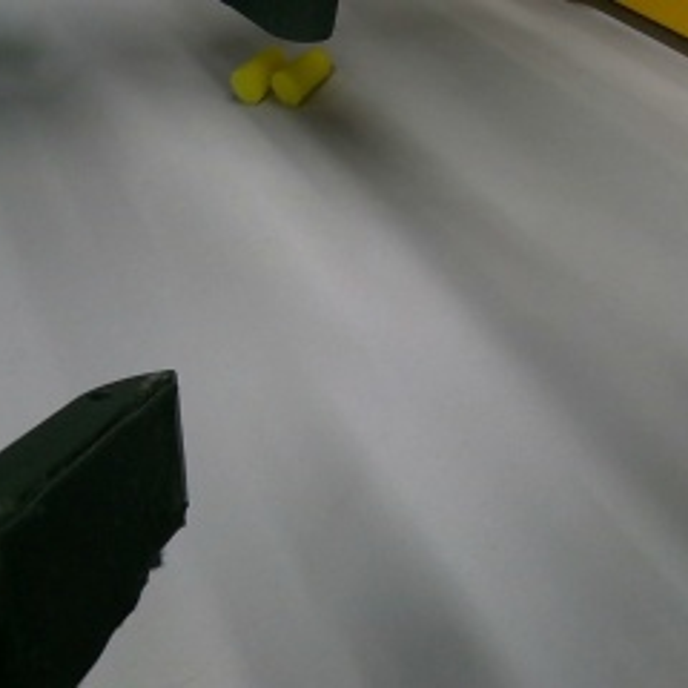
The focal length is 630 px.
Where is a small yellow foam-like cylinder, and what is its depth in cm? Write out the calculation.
Pixel: (305, 75)
Edge pixels: (278, 98), (323, 53)
Size in pixels = sqrt((323 - 278)^2 + (98 - 53)^2) = 64 px
Actual size ≈ 2.4 cm
Distance from the camera = focal length * actual size / size in pixels = 630 * 2.4 / 64 = 23.6 cm
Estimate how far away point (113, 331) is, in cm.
17.4
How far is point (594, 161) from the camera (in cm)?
19.3
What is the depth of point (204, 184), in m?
0.207
